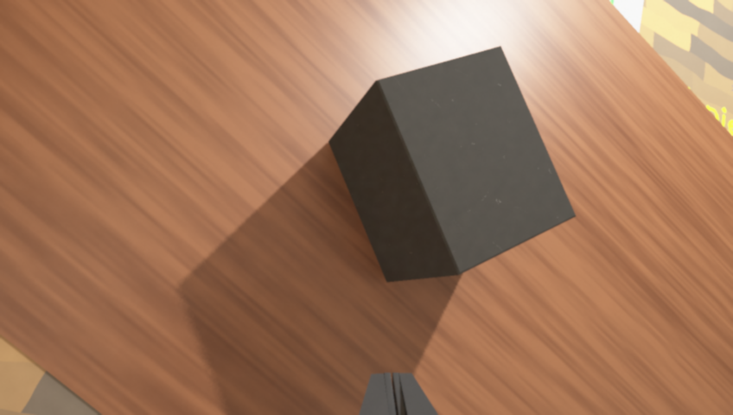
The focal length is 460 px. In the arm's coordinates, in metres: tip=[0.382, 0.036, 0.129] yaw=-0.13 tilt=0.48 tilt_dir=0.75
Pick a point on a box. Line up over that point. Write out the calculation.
Box: pixel (448, 168)
Going straight down, the gripper lands at: (322, 350)
Offset right in the image ~ 0.035 m
Offset up in the image ~ 0.081 m
Image right, in the arm's axes = (cos(yaw), sin(yaw)) = (cos(-0.13), sin(-0.13)) = (0.992, -0.130)
Image up, in the arm's axes = (-sin(yaw), cos(yaw)) = (0.130, 0.992)
Move = offset right * image right + offset up * image up = 0.035 * (0.992, -0.130) + 0.081 * (0.130, 0.992) = (0.045, 0.076) m
Goal = tip + move = (0.382, 0.036) + (0.045, 0.076) = (0.427, 0.112) m
Distance to move = sqrt(0.045**2 + 0.076**2) = 0.088 m
Already lined up (within 0.02 m)? 0.088 >= 0.02, so no
